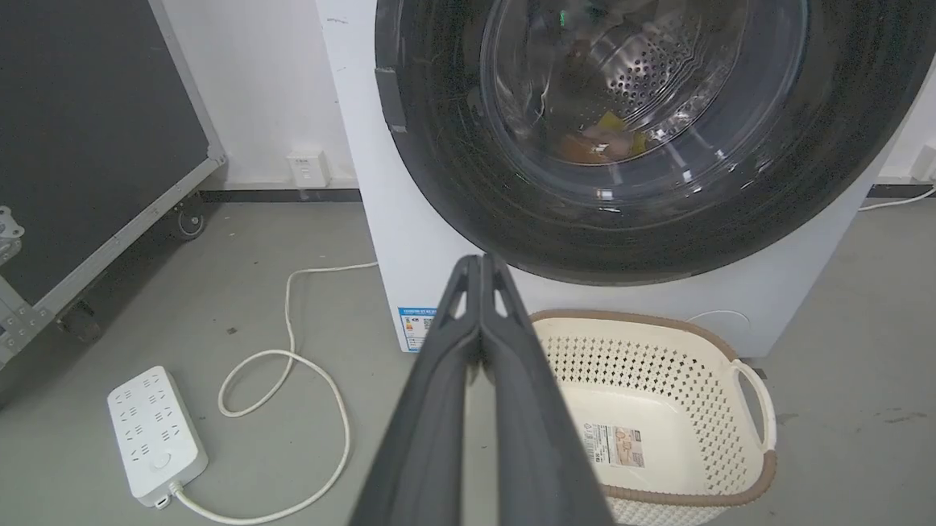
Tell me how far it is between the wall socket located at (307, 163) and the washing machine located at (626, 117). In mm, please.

906 millimetres

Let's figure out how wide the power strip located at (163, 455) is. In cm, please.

10.7 centimetres

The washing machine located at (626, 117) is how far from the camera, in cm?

44.4 centimetres

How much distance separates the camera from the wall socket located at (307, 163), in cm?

107.5 centimetres

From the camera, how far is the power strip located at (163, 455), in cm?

55.8 centimetres

